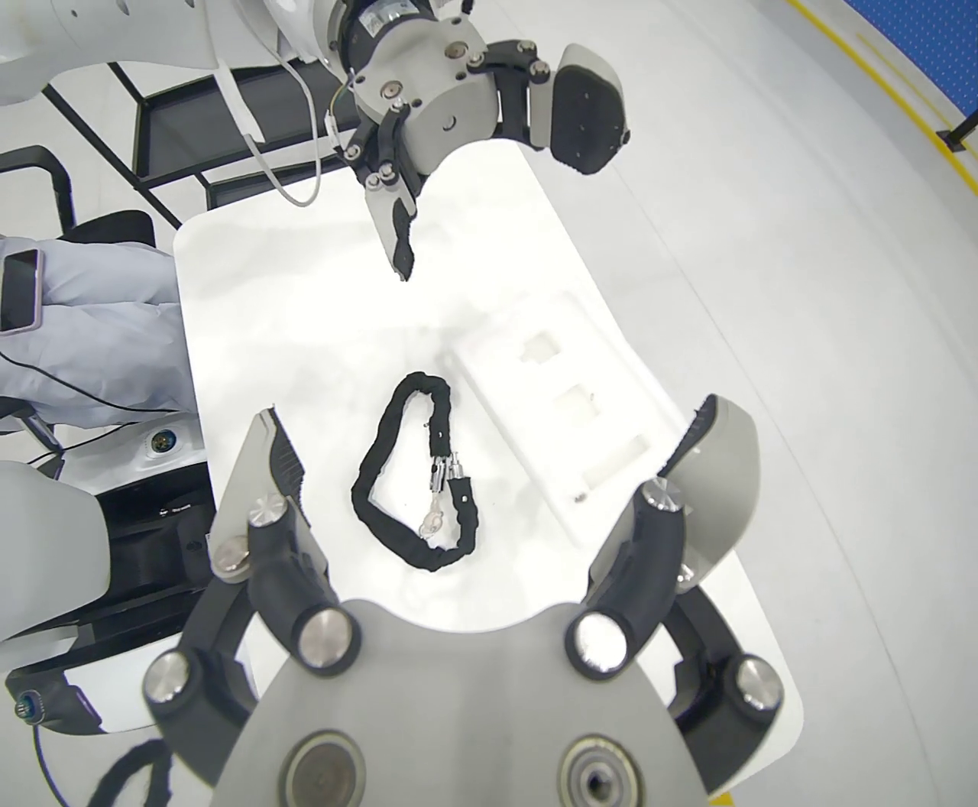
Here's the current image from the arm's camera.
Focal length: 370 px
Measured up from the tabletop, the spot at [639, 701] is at 421 millimetres.
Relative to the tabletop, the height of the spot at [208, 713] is 413 millimetres.
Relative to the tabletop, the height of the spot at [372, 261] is 0 millimetres.
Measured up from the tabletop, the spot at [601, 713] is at 422 millimetres.
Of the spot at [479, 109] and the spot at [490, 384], the spot at [490, 384] is lower.
